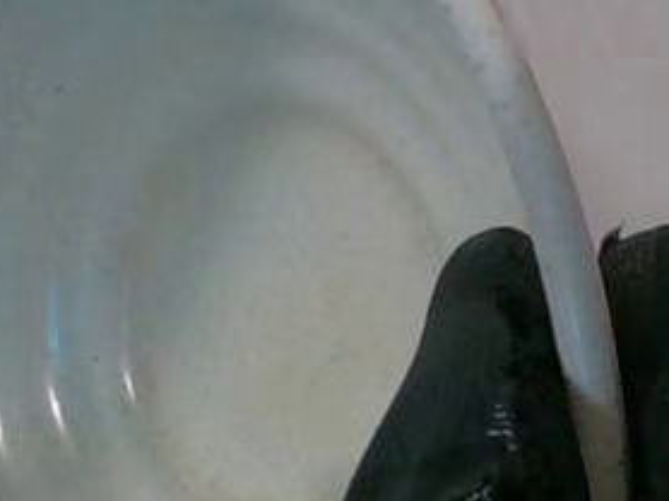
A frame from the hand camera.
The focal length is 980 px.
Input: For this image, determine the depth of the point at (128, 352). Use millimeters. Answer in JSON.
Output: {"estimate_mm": 162}
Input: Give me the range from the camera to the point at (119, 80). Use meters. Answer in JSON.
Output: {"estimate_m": 0.146}
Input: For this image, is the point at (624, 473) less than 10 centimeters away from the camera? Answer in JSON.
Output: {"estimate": true}
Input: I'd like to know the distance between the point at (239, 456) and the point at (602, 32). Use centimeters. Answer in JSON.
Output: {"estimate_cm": 19.8}
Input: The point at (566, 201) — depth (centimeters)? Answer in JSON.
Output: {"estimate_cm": 7.0}
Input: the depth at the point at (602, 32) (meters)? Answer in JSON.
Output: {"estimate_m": 0.294}
